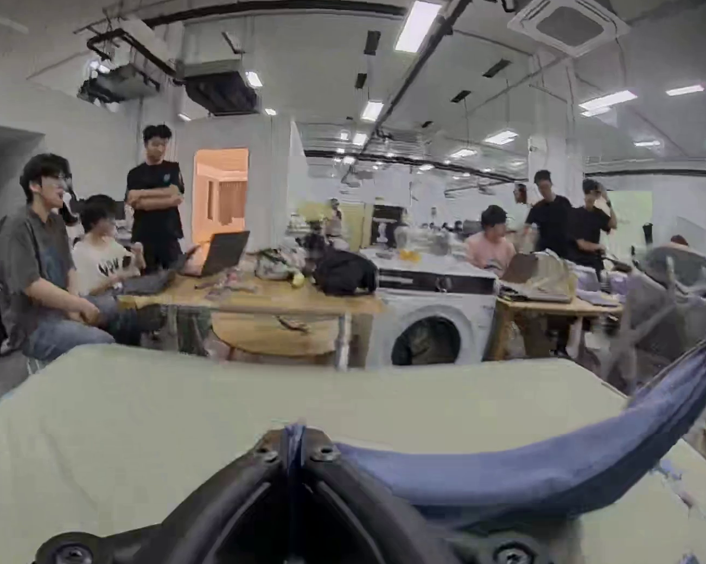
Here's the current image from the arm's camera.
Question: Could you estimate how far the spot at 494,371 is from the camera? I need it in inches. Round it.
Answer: Looks like 41 in.

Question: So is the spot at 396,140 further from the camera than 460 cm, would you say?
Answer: yes

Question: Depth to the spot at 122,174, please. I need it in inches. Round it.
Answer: 169 in from the camera.

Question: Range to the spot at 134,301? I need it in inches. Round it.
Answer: About 35 in from the camera.

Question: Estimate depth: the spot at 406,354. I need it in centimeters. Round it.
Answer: About 139 cm.

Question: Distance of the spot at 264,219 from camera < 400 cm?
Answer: no

